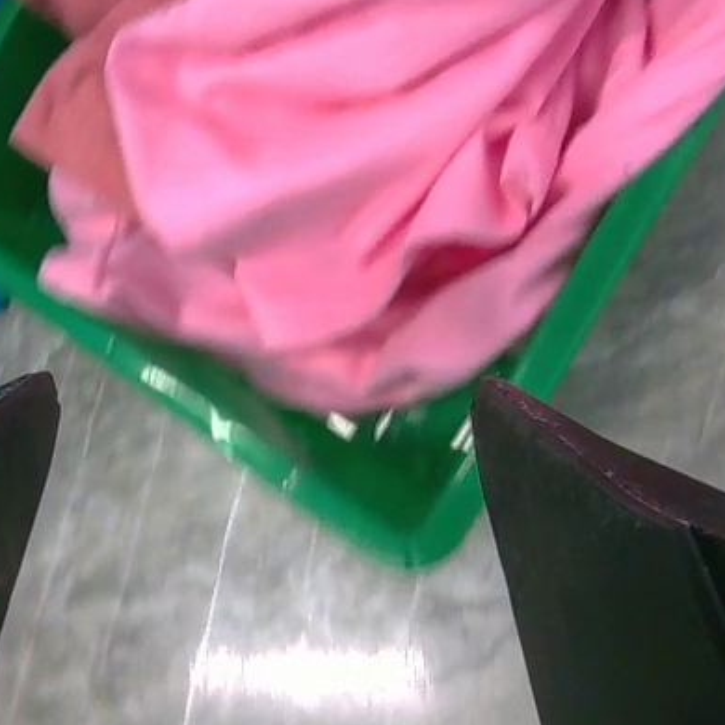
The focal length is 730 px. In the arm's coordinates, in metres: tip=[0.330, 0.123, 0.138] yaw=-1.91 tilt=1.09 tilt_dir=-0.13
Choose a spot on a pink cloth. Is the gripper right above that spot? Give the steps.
Pink cloth: pixel (380, 127)
Spot straight below the gripper: (394, 411)
Offset right in the image: about 0.012 m
Offset up in the image: about 0.078 m
Image right, in the arm's axes = (cos(yaw), sin(yaw)) = (cos(-1.91), sin(-1.91)) = (-0.333, -0.943)
Image up, in the arm's axes = (-sin(yaw), cos(yaw)) = (0.943, -0.333)
Move = offset right * image right + offset up * image up = 0.012 * (-0.333, -0.943) + 0.078 * (0.943, -0.333) = (0.070, -0.037) m
Target = tip + move = (0.330, 0.123) + (0.070, -0.037) = (0.400, 0.086) m
Distance to move = sqrt(0.070^2 + (-0.037)^2) = 0.079 m
Lined up (within 0.02 m)? 0.079 >= 0.02, so no
